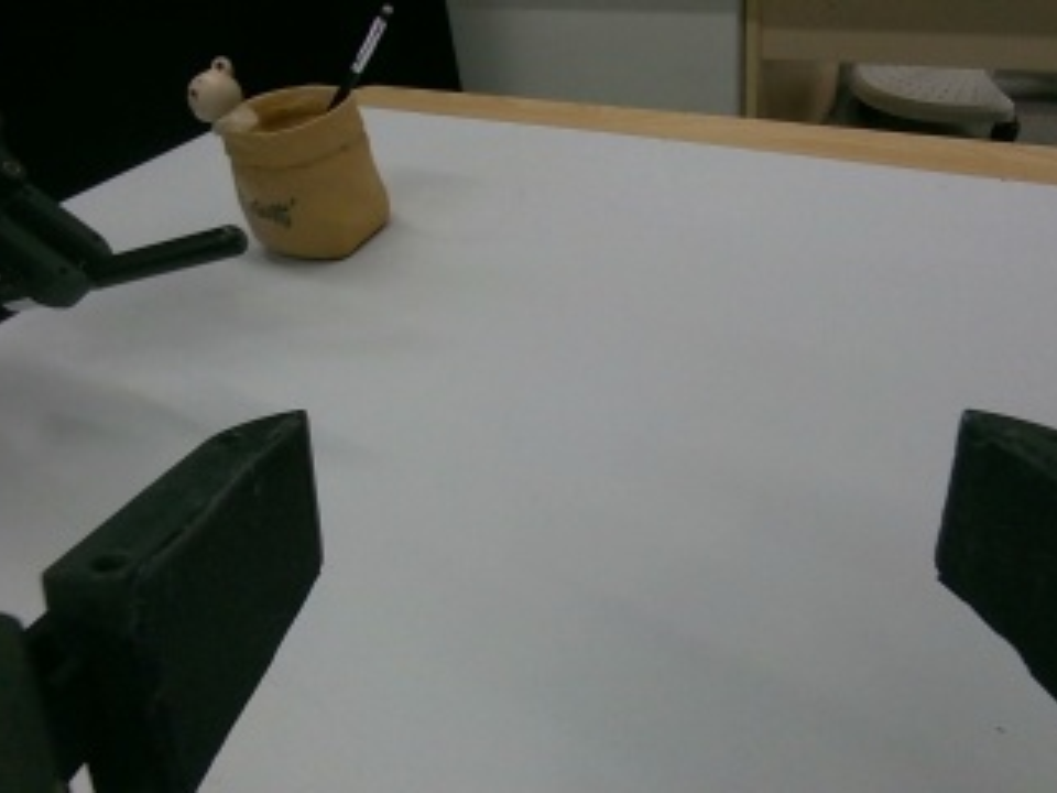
Not the length, the width: how wide is the cup? Report lengths in cm. Round it. 8 cm
